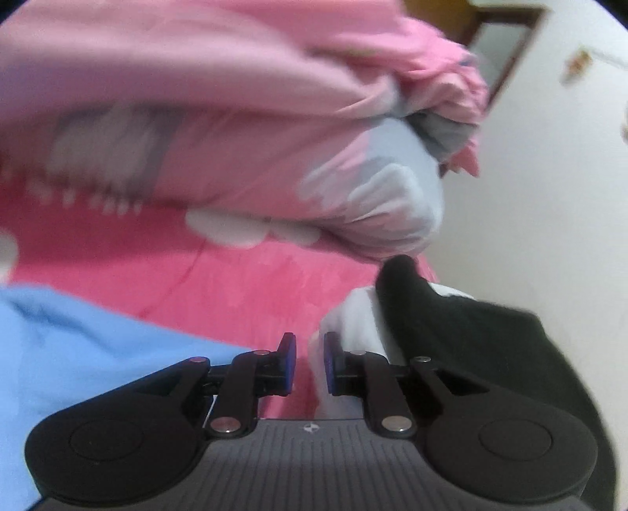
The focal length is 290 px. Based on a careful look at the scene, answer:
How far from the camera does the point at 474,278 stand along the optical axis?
1.14 meters

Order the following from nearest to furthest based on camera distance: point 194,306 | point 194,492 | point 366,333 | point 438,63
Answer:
point 194,492, point 366,333, point 194,306, point 438,63

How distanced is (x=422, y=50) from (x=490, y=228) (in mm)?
1066

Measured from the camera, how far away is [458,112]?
0.36m

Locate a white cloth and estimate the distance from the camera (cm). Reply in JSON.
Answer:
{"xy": [353, 315], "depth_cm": 12.5}

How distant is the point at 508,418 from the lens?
4.8cm

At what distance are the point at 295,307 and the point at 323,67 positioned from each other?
0.652 feet

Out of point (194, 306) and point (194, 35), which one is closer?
point (194, 35)

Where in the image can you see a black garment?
(471,334)

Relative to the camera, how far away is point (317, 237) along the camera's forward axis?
32.7 cm

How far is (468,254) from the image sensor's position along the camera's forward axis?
1.20m

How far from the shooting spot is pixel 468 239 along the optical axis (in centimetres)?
121.7

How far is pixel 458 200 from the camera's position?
4.302 feet

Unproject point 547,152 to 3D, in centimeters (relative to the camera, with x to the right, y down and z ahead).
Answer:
(97.6, -48.0, 84.9)

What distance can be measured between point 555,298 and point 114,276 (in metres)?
1.15

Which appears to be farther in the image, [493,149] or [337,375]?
[493,149]

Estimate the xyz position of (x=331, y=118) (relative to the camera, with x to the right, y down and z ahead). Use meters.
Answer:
(0.019, -0.142, 0.252)

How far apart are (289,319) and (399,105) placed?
0.940 feet

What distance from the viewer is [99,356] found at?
0.12 m
